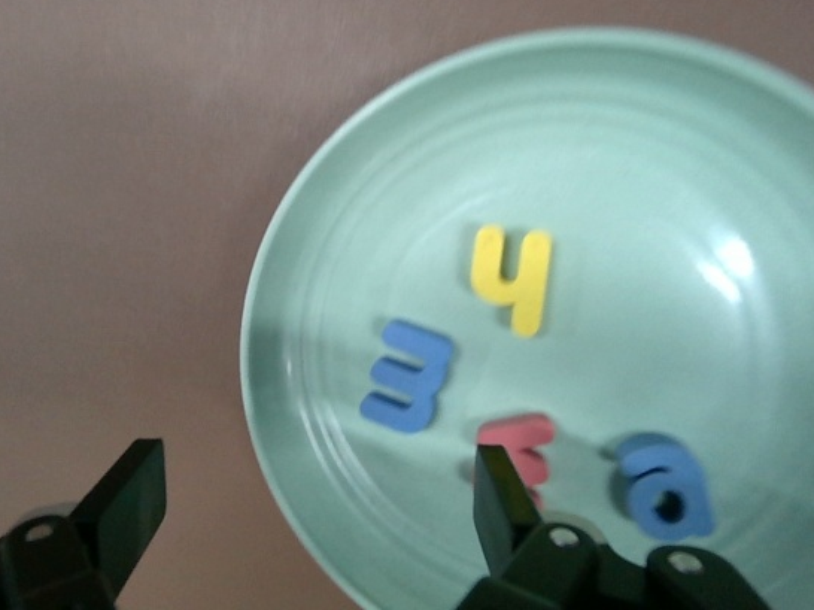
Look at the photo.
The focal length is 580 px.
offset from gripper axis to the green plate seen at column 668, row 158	11 centimeters right, then 9 centimeters up
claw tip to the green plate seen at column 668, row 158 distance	14 centimeters
